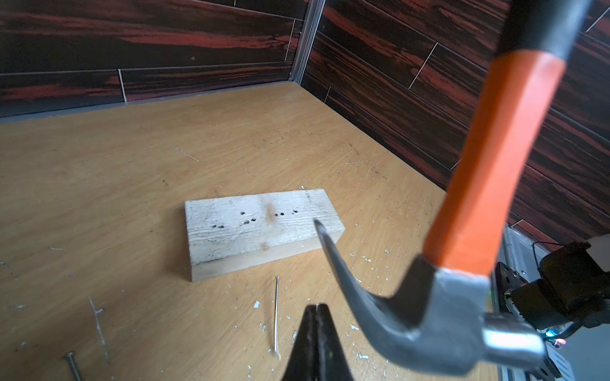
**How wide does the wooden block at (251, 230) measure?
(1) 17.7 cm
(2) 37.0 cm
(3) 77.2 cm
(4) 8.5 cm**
(4)

